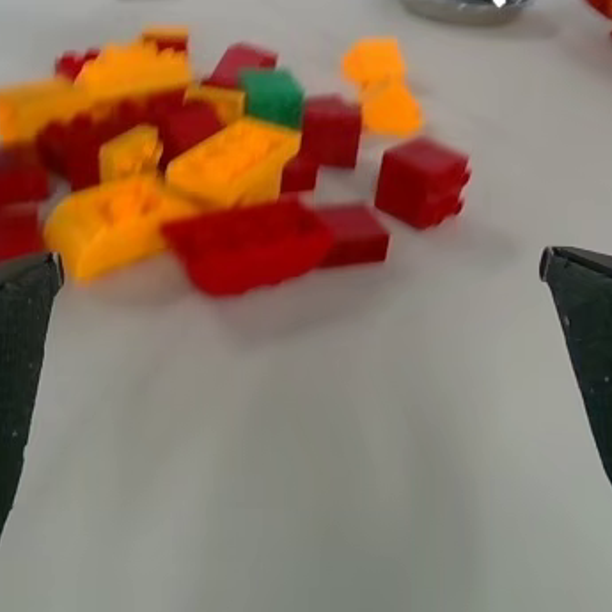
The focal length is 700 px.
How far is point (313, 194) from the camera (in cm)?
34.8
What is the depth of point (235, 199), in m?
0.296
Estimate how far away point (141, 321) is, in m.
0.258
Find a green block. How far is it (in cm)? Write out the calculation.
Location: (274, 94)
Edges: (245, 99), (302, 99)
Size in pixels = 302 − 245 = 57 px
Real size ≈ 3.1 cm
Distance = focal length × real size ÷ size in pixels = 700 × 3.1 ÷ 57 = 38.1 cm
